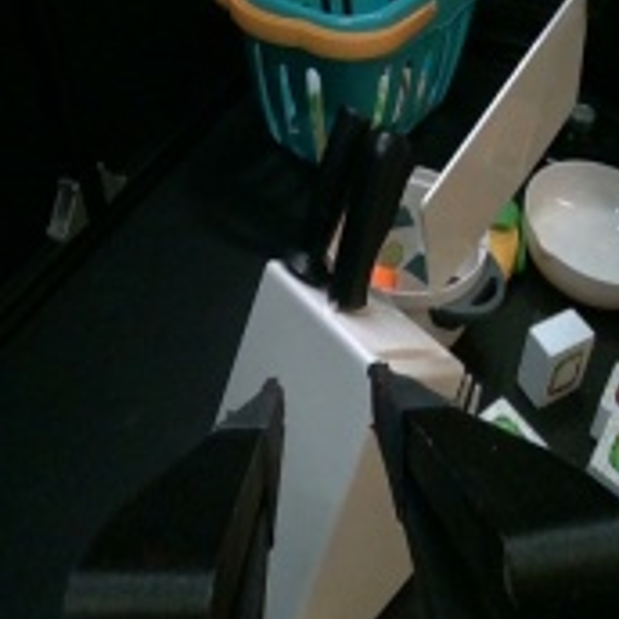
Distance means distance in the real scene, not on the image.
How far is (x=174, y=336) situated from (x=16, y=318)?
118 mm

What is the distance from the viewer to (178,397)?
1.225ft

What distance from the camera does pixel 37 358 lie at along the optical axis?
0.40 m

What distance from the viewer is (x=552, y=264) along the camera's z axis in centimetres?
40.6

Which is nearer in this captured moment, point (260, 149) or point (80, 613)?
point (80, 613)

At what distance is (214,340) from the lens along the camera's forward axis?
402 millimetres

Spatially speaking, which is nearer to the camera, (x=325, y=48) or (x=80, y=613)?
(x=80, y=613)

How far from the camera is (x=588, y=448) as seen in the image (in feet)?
1.12

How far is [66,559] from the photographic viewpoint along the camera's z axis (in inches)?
12.24

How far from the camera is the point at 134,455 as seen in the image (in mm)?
349

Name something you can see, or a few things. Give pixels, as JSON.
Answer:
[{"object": "teal basket", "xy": [358, 8]}, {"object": "holder", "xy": [318, 512]}, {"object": "black handle", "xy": [343, 188]}]

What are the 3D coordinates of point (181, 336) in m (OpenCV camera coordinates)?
(-0.091, 0.014, 0.405)

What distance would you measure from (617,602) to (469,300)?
0.949 feet

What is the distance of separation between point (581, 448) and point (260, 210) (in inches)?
11.21

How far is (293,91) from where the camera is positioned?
488 mm

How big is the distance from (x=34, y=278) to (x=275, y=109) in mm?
231

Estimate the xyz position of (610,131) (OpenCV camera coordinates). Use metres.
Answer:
(0.289, -0.129, 0.534)

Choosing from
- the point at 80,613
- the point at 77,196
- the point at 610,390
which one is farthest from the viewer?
the point at 77,196
